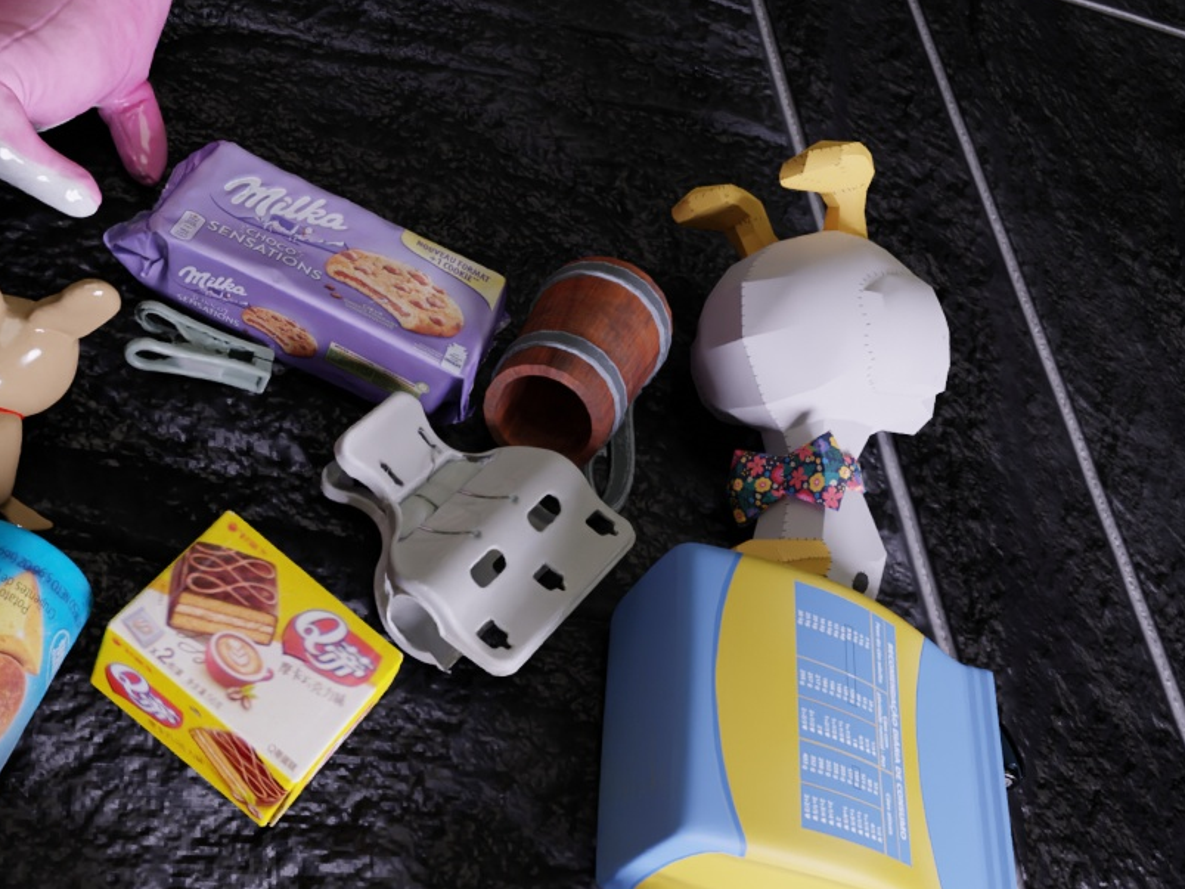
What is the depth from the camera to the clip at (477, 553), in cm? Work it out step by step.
Edges: (349, 428), (561, 624)
True size across the view ~ 14.6 cm
Size in pixels = sqrt((561 - 349)**2 + (624 - 428)**2) = 289 px
Focal length ~ 1350 px
Distance from the camera = focal length * true size / size in pixels = 1350 * 14.6 / 289 = 68.2 cm
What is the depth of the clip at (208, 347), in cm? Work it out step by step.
Edges: (129, 341), (269, 380)
True size across the view ~ 7.5 cm
Size in pixels = sqrt((269 - 129)**2 + (380 - 341)**2) = 145 px
Distance from the camera = focal length * true size / size in pixels = 1350 * 7.5 / 145 = 69.8 cm
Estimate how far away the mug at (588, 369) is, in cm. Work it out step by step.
Edges: (642, 271), (553, 452)
True size across the view ~ 11.1 cm
Size in pixels = sqrt((642 - 553)**2 + (452 - 271)**2) = 202 px
Distance from the camera = focal length * true size / size in pixels = 1350 * 11.1 / 202 = 74.2 cm
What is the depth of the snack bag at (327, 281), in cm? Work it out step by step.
Edges: (104, 235), (469, 412)
True size across the view ~ 21.8 cm
Size in pixels = sqrt((469 - 104)**2 + (412 - 235)**2) = 406 px
Distance from the camera = focal length * true size / size in pixels = 1350 * 21.8 / 406 = 72.5 cm
